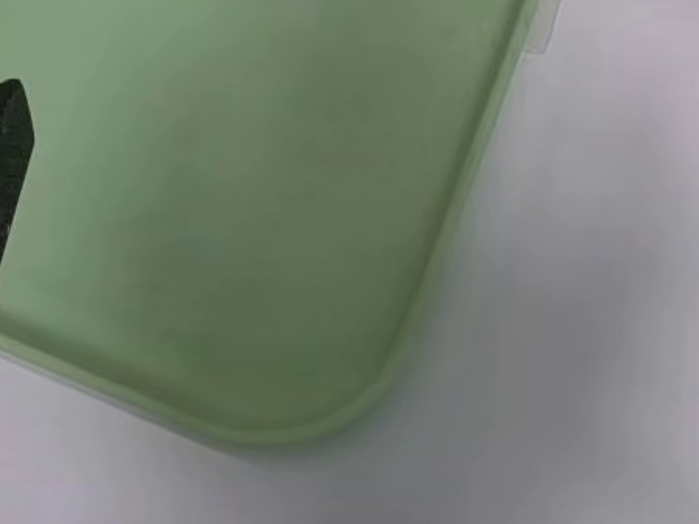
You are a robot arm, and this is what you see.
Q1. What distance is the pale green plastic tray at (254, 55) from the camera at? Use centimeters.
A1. 24.8cm.

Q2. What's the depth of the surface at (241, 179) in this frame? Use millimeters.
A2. 242mm.

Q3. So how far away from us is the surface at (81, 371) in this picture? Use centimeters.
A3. 23.4cm.

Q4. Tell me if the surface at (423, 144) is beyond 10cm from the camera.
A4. Yes.

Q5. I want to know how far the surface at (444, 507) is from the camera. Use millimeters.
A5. 221mm.

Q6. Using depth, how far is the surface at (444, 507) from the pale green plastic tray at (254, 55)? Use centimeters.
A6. 11.6cm.

